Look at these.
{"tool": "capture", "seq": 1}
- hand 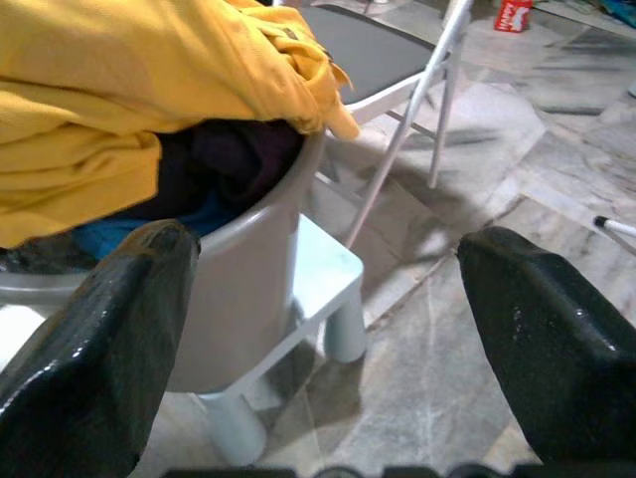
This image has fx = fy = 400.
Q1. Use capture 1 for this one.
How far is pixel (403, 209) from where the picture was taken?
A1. 1087mm

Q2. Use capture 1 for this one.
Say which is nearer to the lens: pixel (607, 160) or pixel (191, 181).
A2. pixel (191, 181)

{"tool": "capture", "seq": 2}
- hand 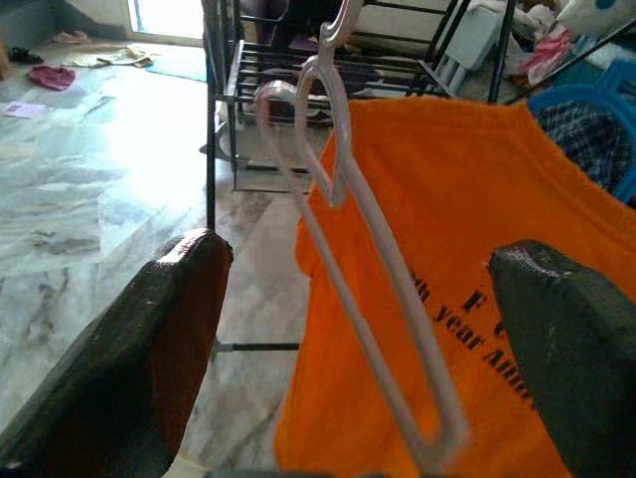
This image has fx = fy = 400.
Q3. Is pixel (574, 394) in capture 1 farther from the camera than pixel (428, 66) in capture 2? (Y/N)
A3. N

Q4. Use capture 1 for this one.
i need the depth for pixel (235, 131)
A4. 289mm

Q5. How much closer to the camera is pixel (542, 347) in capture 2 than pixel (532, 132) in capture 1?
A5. 1230mm

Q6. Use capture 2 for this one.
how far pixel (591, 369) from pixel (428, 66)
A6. 1138mm

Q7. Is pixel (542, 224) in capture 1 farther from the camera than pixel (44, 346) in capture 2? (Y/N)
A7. Y

